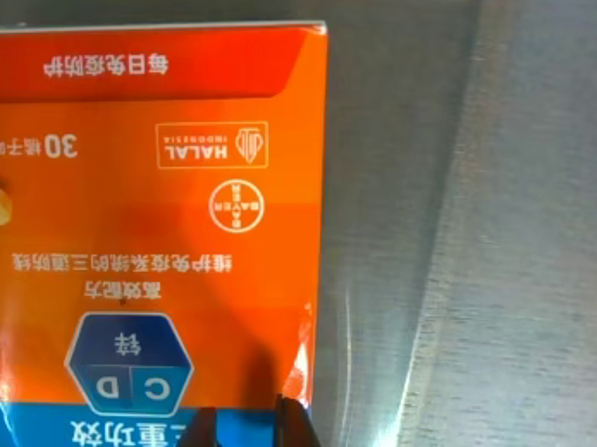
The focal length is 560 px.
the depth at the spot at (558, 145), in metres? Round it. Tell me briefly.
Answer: Around 0.14 m.
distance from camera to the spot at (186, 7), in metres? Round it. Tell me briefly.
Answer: 0.12 m, roughly.
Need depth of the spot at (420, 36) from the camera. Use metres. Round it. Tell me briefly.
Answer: Depth: 0.13 m.
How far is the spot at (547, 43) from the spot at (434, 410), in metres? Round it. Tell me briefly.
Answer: Roughly 0.10 m in a straight line.
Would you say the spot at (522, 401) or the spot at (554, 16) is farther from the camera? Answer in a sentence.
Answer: The spot at (522, 401), it's more distant.
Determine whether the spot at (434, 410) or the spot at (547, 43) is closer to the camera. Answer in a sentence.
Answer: The spot at (547, 43) is in front.
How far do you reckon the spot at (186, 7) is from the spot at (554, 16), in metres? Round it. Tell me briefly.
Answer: Roughly 0.08 m.
